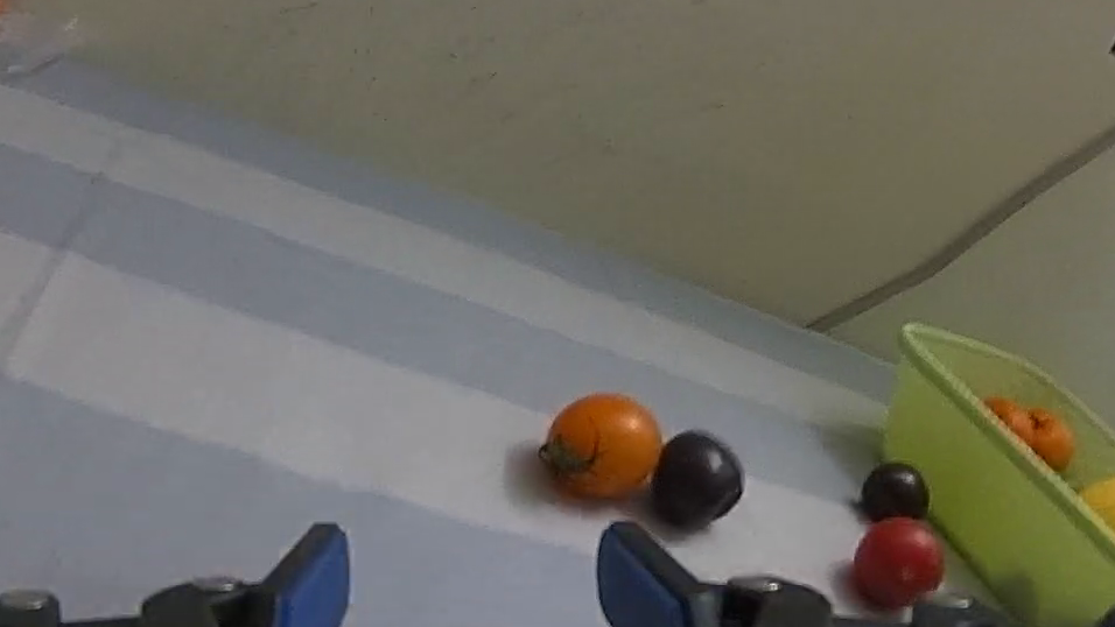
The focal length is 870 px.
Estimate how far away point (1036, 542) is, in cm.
26.1
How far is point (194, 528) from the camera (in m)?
0.168
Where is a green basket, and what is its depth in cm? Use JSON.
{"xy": [1016, 521], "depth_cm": 27.0}
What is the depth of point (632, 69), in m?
0.395
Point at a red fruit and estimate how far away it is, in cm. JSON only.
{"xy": [896, 562], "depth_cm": 23.5}
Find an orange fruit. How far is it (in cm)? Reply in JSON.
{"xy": [602, 445], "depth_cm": 22.5}
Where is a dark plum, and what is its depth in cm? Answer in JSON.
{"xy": [698, 480], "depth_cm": 23.2}
